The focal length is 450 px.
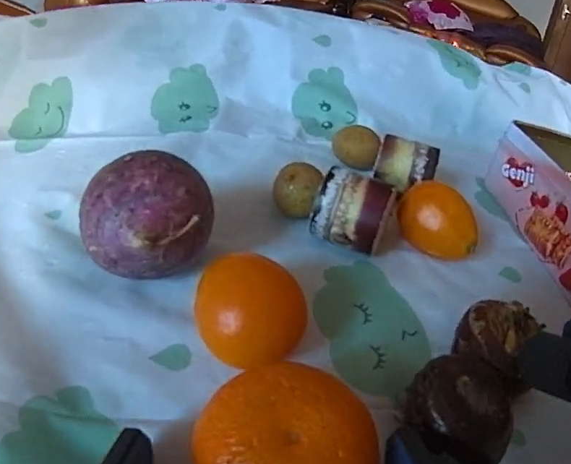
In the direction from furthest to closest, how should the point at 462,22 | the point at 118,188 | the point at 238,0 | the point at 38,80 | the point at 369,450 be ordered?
the point at 462,22 > the point at 238,0 > the point at 38,80 > the point at 118,188 > the point at 369,450

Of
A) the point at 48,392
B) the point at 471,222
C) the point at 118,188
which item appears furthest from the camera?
the point at 471,222

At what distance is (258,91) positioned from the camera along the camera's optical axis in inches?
11.54

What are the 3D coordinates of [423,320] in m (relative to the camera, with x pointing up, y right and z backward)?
(-0.034, 0.055, -0.169)

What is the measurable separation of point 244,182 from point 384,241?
7.6 centimetres

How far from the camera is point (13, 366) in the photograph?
12.2 cm

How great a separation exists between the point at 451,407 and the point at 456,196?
0.111 metres

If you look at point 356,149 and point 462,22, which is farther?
point 462,22

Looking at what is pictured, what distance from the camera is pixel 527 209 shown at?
0.230 meters

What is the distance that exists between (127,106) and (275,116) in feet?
0.316

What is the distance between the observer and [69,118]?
0.260 m

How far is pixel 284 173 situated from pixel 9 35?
0.240 m

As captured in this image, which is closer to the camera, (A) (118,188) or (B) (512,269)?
(A) (118,188)

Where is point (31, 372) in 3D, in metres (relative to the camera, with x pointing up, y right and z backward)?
(-0.043, -0.084, -0.123)

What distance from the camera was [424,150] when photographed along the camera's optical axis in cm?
22.1

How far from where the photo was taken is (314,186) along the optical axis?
0.650 feet

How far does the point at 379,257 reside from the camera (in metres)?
0.195

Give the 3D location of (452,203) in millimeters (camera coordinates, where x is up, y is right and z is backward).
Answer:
(15, 75, -192)

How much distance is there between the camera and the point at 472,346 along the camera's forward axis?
0.466ft

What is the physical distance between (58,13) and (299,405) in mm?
334

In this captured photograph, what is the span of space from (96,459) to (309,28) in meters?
0.302

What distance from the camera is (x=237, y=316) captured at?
0.126 m

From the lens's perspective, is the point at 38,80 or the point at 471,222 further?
the point at 38,80
